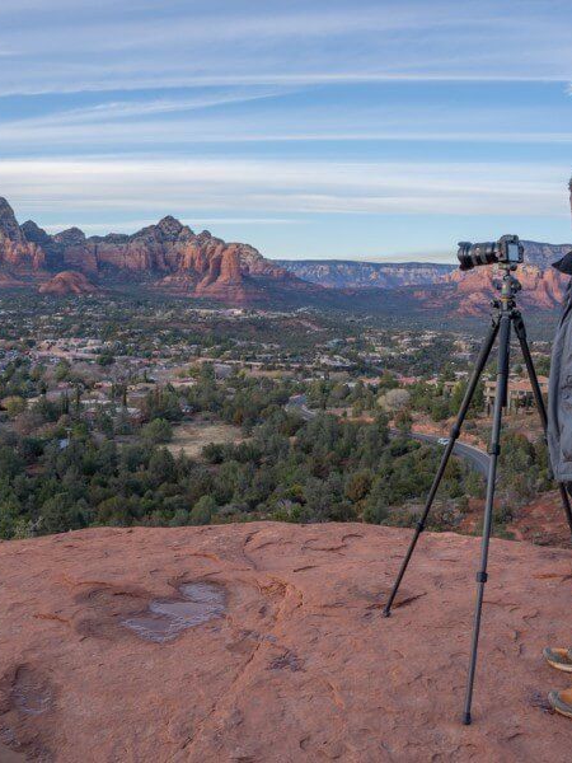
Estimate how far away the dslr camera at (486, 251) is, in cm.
366.6
